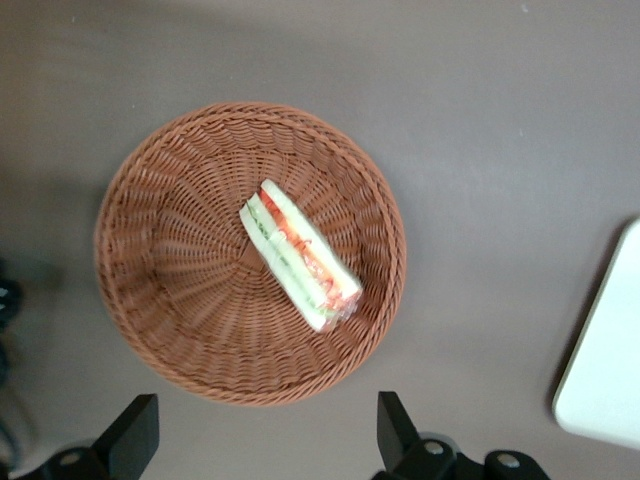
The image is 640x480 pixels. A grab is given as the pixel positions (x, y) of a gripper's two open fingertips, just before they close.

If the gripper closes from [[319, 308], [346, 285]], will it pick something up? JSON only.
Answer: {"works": false, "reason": "too_narrow"}

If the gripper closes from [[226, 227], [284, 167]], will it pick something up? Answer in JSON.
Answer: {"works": false, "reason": "off_balance"}

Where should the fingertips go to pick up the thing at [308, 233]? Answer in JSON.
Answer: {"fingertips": [[283, 312], [349, 246]]}

